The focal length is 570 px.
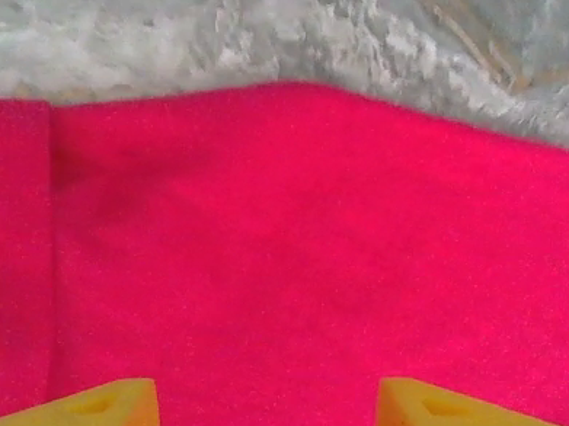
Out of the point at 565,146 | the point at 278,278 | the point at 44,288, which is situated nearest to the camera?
the point at 44,288

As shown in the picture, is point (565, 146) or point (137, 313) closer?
point (137, 313)

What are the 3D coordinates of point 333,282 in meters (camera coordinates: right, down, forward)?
(0.015, 0.021, 0.175)

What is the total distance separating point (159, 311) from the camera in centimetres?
16.2

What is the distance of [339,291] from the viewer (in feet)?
0.578

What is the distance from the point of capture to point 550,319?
19.4 cm

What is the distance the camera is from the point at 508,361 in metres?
0.193

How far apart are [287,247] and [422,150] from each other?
0.169 feet

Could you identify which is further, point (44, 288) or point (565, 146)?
point (565, 146)

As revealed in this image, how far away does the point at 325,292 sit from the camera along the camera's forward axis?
0.175 metres

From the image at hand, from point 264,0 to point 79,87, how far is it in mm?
58

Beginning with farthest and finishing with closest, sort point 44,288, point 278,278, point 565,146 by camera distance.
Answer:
point 565,146 > point 278,278 > point 44,288

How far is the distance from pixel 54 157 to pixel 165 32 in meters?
0.046

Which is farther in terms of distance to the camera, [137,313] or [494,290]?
[494,290]

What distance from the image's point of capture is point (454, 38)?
0.582ft

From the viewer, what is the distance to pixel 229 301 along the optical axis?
167 mm

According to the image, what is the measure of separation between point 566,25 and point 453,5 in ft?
0.133

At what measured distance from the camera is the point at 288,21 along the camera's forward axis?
0.165 m

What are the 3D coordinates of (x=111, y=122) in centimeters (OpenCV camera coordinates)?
(-4.7, -2.5, 15.4)

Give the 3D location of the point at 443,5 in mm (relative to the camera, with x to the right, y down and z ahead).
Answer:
(49, -64, 175)

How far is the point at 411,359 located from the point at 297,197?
0.065m

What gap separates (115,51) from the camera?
15.5 cm

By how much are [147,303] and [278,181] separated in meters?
0.051
